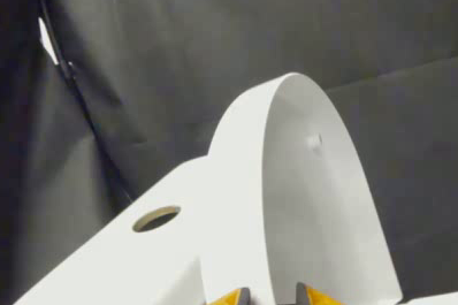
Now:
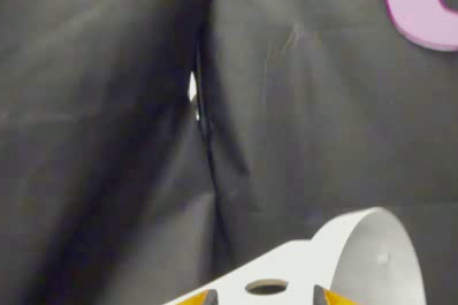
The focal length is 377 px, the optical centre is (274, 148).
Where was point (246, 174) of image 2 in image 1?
[119, 103]
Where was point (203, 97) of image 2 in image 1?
[56, 39]
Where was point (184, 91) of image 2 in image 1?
[36, 40]
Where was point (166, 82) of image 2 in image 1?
[10, 34]
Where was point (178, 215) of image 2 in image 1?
[63, 168]
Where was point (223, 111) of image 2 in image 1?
[79, 46]
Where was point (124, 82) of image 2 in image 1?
out of view
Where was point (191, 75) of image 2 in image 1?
[40, 22]
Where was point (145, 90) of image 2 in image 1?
out of view
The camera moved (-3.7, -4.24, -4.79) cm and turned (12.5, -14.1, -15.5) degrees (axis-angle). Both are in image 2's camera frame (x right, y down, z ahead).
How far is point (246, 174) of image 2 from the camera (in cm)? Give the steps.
Match in image 1: (119, 103)
Lens distortion: too large to triangulate
Estimated depth ~ 66.0 cm
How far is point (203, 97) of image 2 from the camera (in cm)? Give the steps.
Match in image 1: (56, 39)
Lens distortion: too large to triangulate
Estimated depth ~ 66.6 cm
